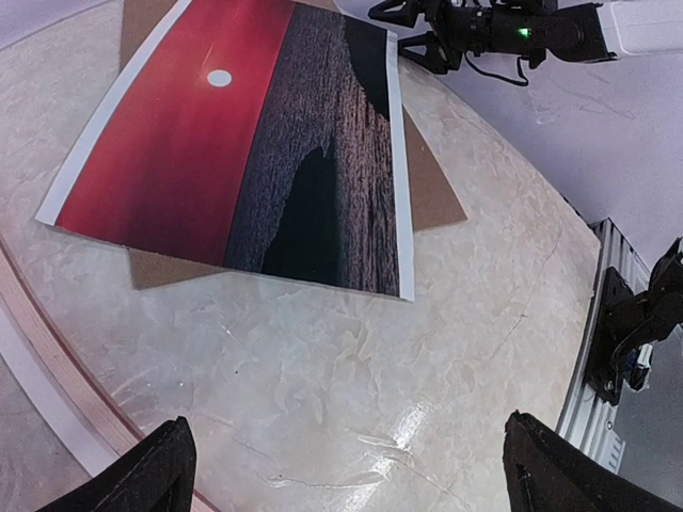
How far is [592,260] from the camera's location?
17.37 inches

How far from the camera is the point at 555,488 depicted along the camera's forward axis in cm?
6.4

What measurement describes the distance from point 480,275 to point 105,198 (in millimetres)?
332

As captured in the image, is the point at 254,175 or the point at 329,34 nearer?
the point at 254,175

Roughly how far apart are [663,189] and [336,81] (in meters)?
0.508

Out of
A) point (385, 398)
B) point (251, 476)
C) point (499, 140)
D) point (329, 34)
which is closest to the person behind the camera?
point (251, 476)

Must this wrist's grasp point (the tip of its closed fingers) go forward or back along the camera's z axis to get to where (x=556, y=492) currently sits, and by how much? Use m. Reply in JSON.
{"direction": "back", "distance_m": 0.031}

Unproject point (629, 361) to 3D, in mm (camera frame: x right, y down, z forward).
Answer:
(367, 134, 373)

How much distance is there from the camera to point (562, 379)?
1.081 feet

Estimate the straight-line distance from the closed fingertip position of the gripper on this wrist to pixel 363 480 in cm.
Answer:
16.7

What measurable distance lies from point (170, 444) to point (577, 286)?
0.464 m

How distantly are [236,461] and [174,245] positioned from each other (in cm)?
15.2

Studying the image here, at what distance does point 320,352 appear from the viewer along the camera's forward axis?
0.257 m

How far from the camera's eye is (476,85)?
526mm

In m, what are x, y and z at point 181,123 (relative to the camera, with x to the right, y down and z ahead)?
(-0.140, -0.116, 0.294)

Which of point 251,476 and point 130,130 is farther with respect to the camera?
point 130,130

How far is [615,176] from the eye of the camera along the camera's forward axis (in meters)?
0.469

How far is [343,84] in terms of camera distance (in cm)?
39.1

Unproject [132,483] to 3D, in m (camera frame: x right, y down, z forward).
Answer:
(-0.045, 0.049, 0.062)

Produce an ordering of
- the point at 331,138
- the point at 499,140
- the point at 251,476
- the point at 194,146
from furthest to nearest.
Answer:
the point at 499,140
the point at 331,138
the point at 194,146
the point at 251,476

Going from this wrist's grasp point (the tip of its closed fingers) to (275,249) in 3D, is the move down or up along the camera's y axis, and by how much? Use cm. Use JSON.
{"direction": "up", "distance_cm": 5.6}

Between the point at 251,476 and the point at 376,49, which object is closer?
the point at 251,476

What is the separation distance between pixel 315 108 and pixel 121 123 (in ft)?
0.616

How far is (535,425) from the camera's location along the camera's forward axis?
8.0cm

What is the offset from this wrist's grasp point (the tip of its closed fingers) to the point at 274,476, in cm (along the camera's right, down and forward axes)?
(-4.4, 8.8, 11.4)

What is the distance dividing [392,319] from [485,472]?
15.2cm

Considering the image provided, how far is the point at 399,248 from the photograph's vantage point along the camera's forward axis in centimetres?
32.0
